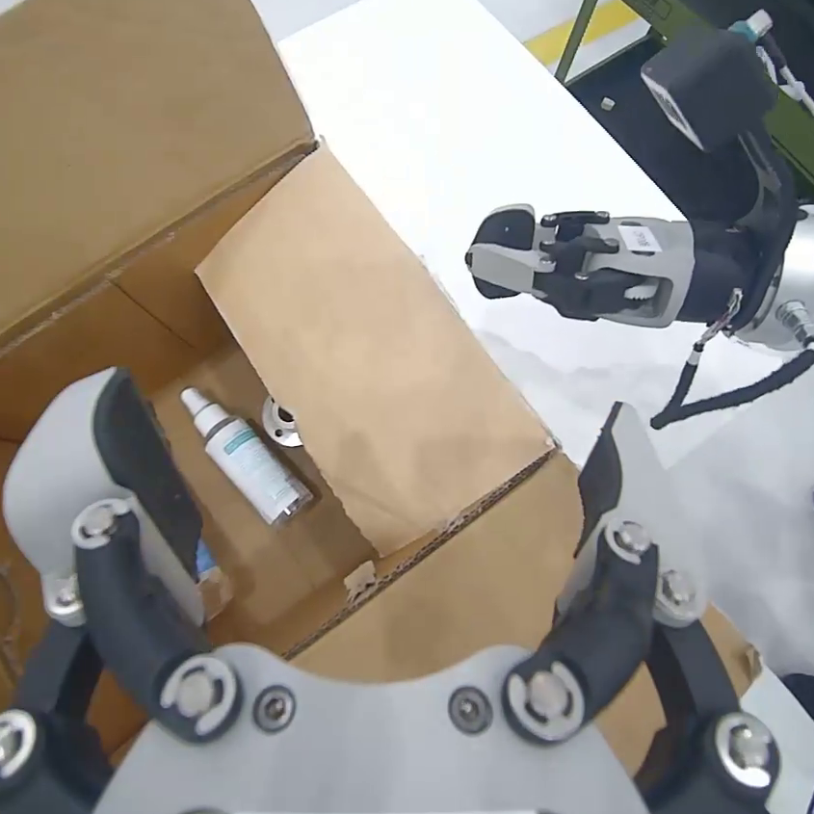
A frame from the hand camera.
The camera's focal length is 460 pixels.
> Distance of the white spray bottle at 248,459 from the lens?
Roughly 14.1 inches.
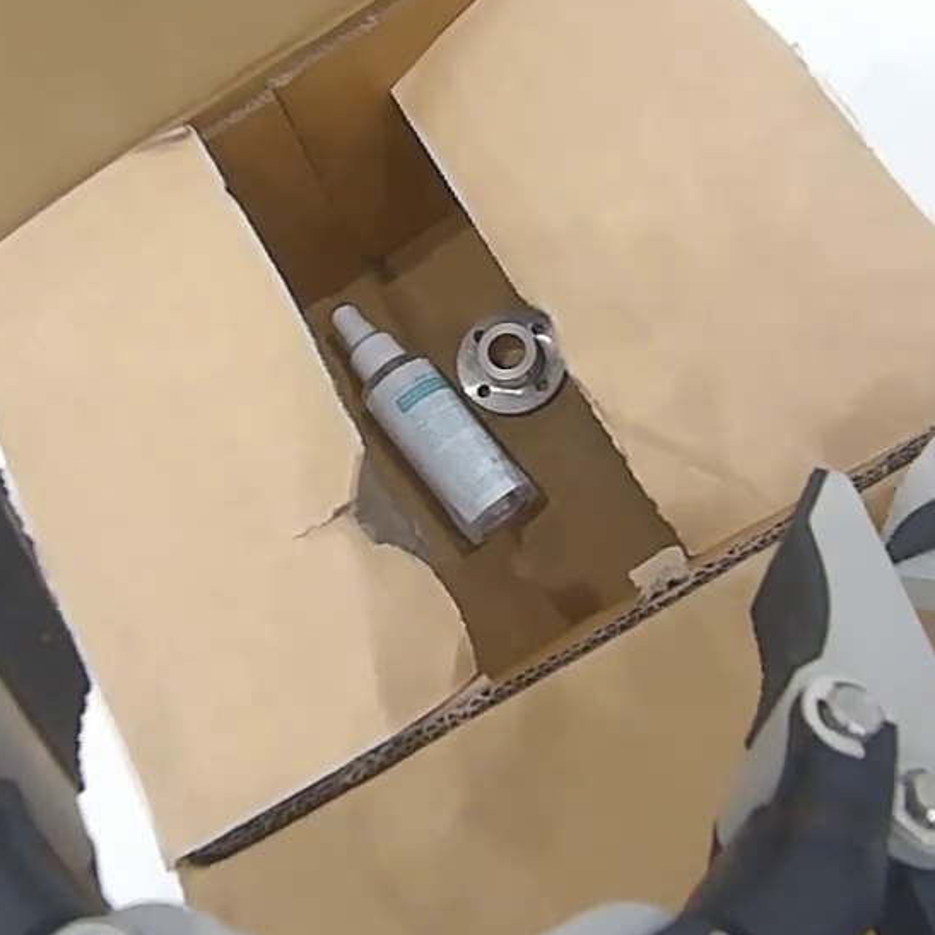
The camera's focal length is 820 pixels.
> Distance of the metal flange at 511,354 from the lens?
Roughly 15.7 inches.
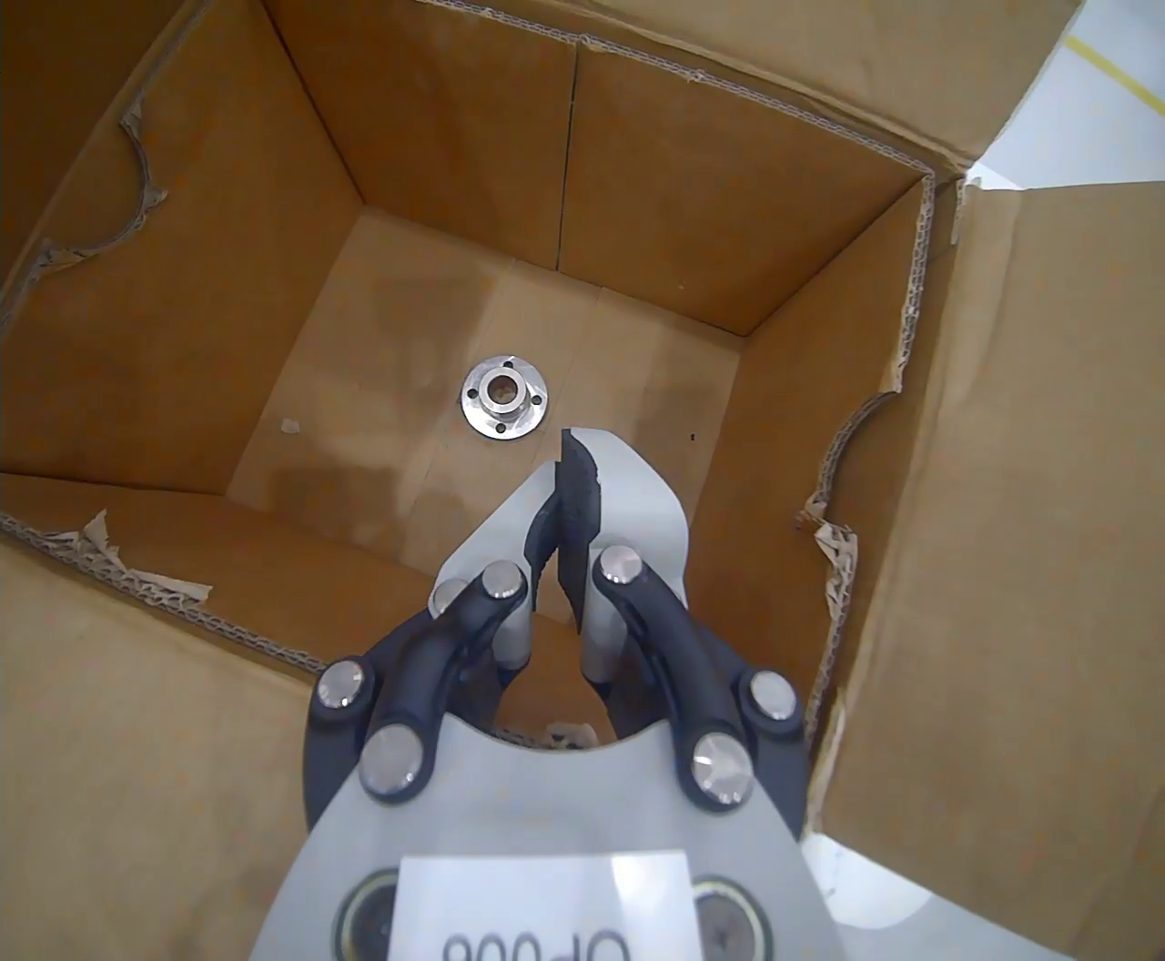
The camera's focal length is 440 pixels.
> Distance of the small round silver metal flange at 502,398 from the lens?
Roughly 11.4 inches.
